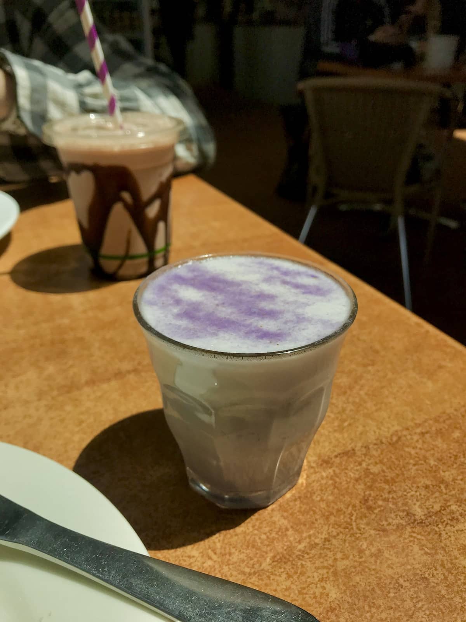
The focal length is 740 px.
From the lens, the plastic cup is about 451 mm away.
Measured end to end, the clear plastic lid is approximately 87 mm.
The straight-line distance between the purple foam on drink at (244, 303) and the plastic cup at (119, 186) is 169 mm.
From where the picture was taken, the clear plastic lid is about 451 mm away.
Along its longest axis, the plastic cup measures 102 mm.
Of the glass rim at (247, 354) and the purple foam on drink, the more remote from the camera is the purple foam on drink.
